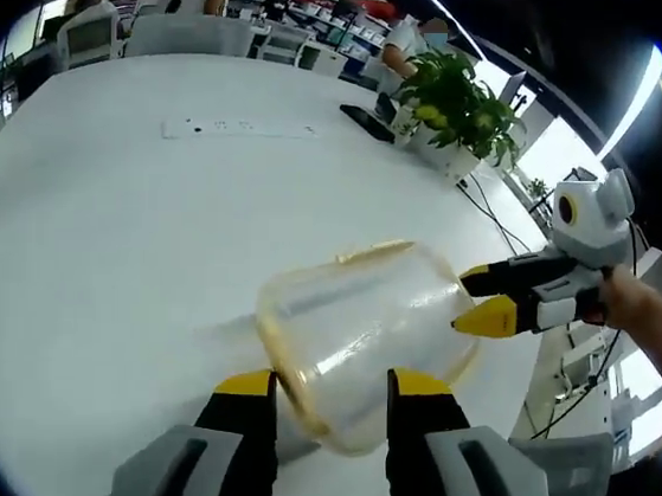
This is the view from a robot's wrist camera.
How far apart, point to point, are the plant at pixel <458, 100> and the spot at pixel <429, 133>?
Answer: 125mm.
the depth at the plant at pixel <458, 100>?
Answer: 467mm.
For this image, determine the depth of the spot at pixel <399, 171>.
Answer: 491mm.
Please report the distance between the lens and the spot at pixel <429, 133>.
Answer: 565mm.
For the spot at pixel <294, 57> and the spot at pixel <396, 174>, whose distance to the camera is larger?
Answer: The spot at pixel <294, 57>.
